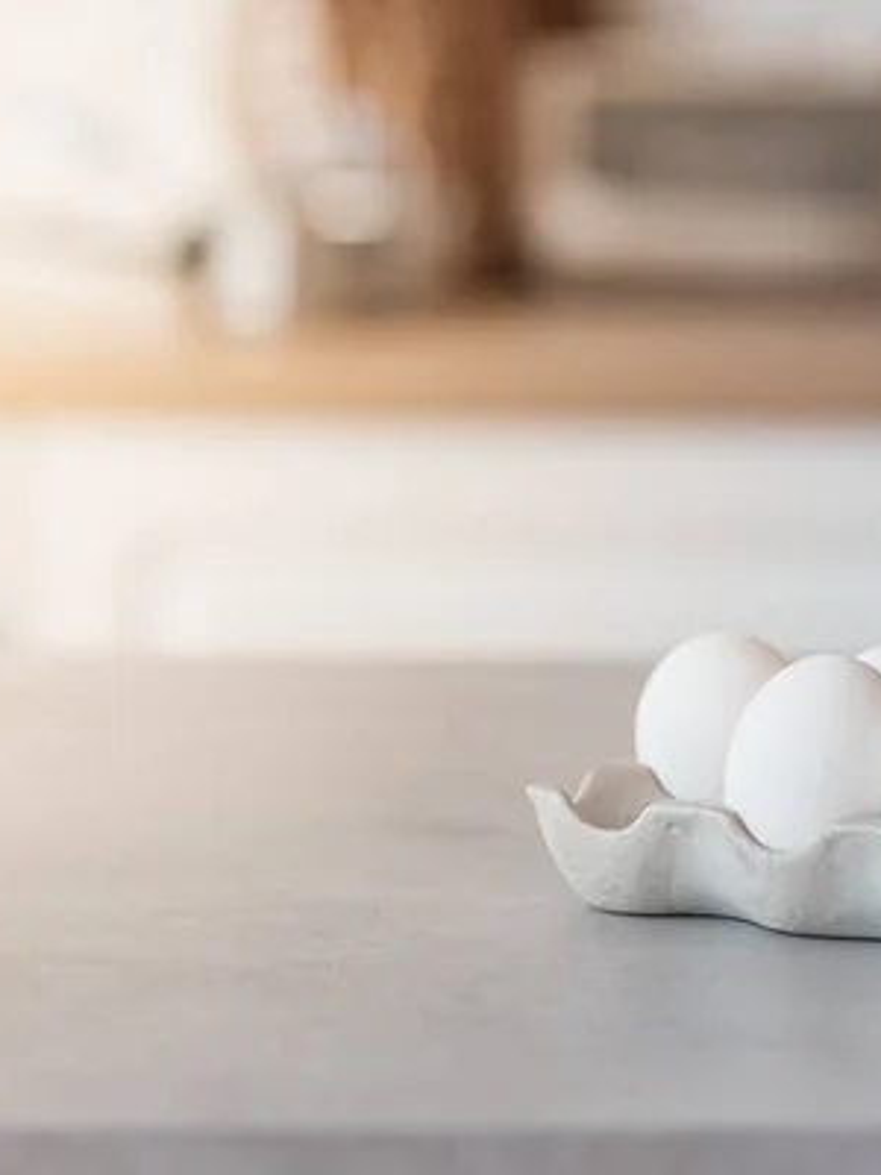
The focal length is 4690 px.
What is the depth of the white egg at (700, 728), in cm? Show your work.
Edge pixels: (747, 634), (671, 796)
True span ≈ 4.7 cm
Apparent span = √((747 - 671)² + (796 - 634)²) = 179 px
Distance = focal length × true span / apparent span = 4690 × 4.7 / 179 = 123.1 cm
